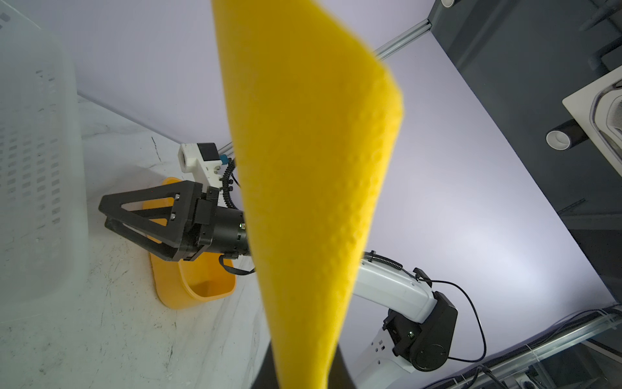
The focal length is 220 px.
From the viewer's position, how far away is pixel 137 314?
12.86 inches

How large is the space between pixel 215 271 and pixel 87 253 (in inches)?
12.51

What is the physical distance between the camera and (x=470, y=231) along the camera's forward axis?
2.369 feet

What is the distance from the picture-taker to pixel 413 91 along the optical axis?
800 millimetres

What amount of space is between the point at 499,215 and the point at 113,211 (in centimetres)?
95.9

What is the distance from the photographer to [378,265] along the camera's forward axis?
33.7 cm

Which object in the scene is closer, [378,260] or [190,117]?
[378,260]

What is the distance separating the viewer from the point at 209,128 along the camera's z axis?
73.4 cm

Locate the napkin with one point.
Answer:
[309, 169]

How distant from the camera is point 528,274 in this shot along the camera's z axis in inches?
26.84

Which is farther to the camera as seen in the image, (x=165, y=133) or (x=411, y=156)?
(x=411, y=156)

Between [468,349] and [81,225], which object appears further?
[468,349]

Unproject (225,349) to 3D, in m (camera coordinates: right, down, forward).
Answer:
(-0.165, 0.306, 0.454)

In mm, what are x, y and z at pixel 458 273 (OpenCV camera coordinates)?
(504, 251, 717)

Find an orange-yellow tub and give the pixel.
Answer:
(195,289)

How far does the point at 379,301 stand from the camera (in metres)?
0.333

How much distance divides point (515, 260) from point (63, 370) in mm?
1031

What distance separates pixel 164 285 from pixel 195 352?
12.8 cm

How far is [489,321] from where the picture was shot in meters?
0.690
